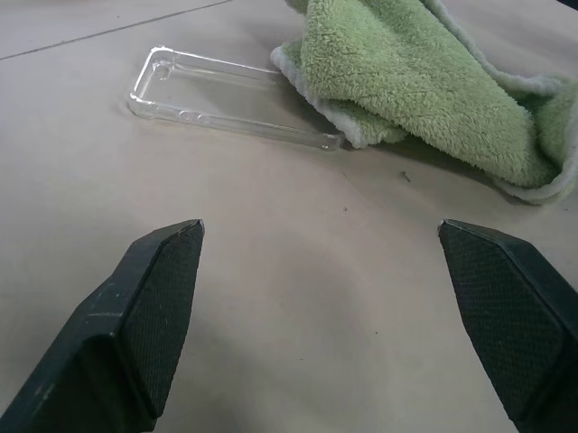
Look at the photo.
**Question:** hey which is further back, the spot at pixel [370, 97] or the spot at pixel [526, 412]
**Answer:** I think the spot at pixel [370, 97].

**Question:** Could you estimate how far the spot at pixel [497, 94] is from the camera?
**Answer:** Roughly 18.7 centimeters.

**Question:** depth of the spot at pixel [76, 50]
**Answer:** Estimated at 19.7 centimeters.

